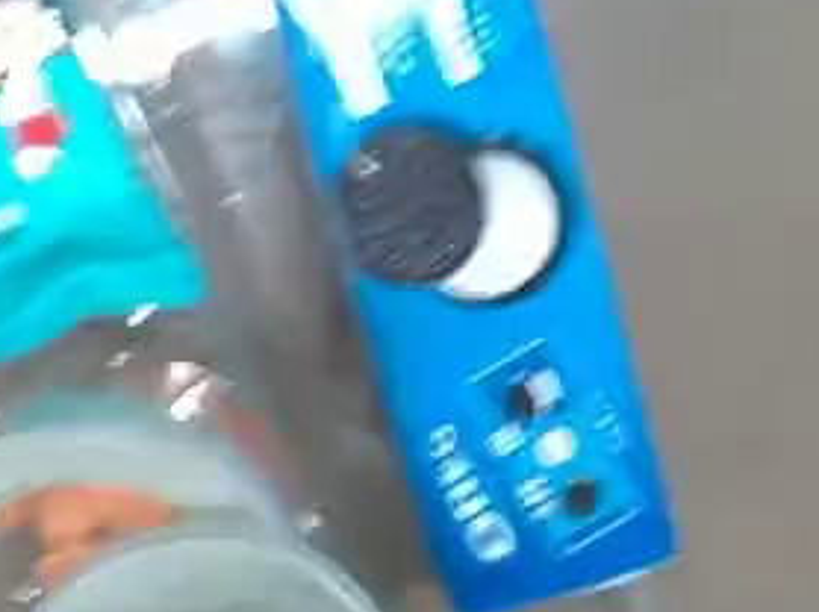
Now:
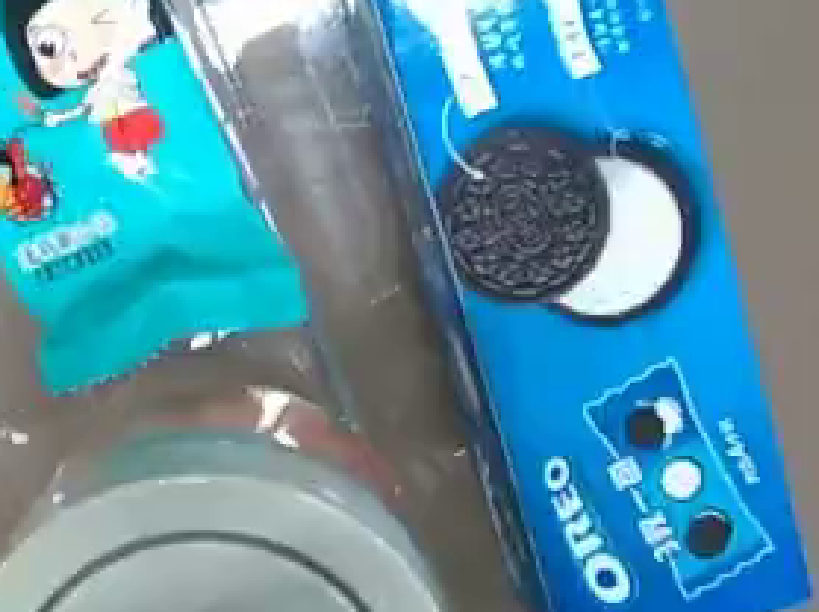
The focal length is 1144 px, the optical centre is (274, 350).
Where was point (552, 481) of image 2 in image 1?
[435, 449]
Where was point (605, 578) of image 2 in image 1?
[486, 537]
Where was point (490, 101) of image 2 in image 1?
[378, 104]
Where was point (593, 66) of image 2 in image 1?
[472, 72]
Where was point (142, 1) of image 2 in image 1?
[48, 16]
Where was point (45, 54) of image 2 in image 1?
out of view
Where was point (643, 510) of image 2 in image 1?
[522, 475]
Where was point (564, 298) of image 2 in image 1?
[446, 283]
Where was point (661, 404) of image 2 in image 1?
[536, 379]
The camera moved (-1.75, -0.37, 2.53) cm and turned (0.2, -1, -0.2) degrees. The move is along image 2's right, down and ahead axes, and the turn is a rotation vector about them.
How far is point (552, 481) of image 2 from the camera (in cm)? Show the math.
In image 1: (435, 449)
Lens distortion: small
Corrected for the turn = (435, 449) rotated by (-0.2, 1, 0.2) degrees = (455, 454)
Shift in x = 455 - 552 = -97 px
Pixels from centre = 455 - 274 = 181 px
Depth = (focal length * move right - pixels from centre * move ahead) / shift = (1144 * (-1.75) - 181 * 2.53) / (-97) = (-2002 - 457.93) / (-97) = -2459.93 / (-97) = 25.4 cm
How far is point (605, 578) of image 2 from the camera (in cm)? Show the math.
In image 1: (486, 537)
Lens distortion: small
Corrected for the turn = (486, 537) rotated by (-0.2, 1, 0.2) degrees = (506, 543)
Shift in x = 506 - 605 = -99 px
Pixels from centre = 506 - 274 = 232 px
Depth = (focal length * move right - pixels from centre * move ahead) / shift = (1144 * (-1.75) - 232 * 2.53) / (-99) = (-2002 - 586.96) / (-99) = -2588.96 / (-99) = 26.2 cm
